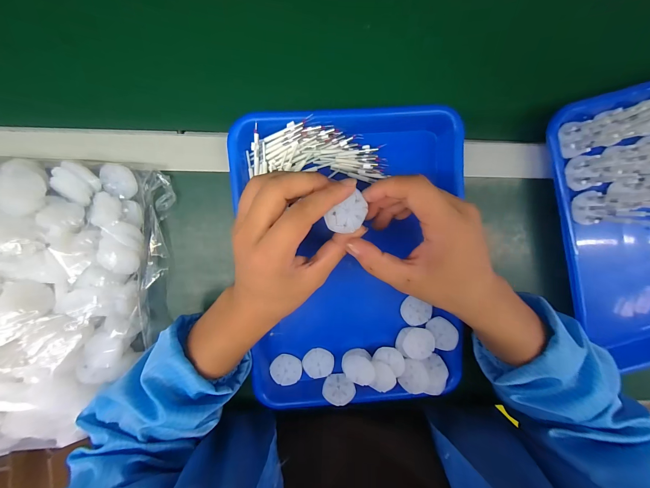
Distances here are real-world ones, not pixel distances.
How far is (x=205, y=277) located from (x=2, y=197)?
0.201 metres

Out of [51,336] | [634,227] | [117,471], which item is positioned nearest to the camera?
[117,471]

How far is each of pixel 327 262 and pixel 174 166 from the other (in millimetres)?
220

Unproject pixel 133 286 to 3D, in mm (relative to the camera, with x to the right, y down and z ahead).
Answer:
(-209, 46, 299)

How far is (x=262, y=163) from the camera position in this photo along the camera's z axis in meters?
0.299

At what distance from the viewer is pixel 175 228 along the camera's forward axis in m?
0.318

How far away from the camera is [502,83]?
75.5cm

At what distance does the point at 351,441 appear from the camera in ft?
0.985

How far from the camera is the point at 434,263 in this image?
0.215 m

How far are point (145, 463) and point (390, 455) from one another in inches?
9.05

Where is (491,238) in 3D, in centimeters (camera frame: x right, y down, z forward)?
(20.7, -0.7, 34.0)

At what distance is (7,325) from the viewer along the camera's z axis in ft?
0.816

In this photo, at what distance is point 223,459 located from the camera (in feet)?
0.866

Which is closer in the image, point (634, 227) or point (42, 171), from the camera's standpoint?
point (42, 171)

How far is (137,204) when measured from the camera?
0.296 metres

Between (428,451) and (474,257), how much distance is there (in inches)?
8.29

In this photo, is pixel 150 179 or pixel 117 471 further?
pixel 150 179

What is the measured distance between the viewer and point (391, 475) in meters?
0.262

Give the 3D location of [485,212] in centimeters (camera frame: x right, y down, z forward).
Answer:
(19.9, -3.9, 33.9)

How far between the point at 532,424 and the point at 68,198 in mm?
572

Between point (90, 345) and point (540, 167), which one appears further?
point (540, 167)

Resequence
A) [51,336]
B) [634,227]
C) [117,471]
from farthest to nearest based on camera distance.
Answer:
[634,227]
[51,336]
[117,471]

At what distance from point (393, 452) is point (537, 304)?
0.212 m
